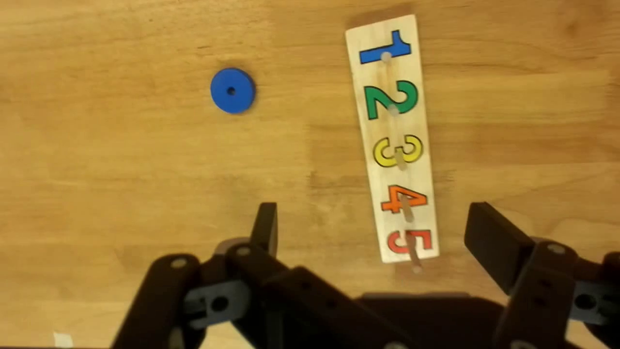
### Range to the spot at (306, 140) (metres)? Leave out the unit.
0.321

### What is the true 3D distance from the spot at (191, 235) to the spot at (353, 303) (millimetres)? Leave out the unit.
315

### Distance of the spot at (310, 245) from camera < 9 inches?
No

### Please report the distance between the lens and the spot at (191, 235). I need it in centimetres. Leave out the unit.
36.8

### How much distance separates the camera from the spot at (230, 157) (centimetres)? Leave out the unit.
33.5

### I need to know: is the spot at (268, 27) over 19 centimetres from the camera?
Yes

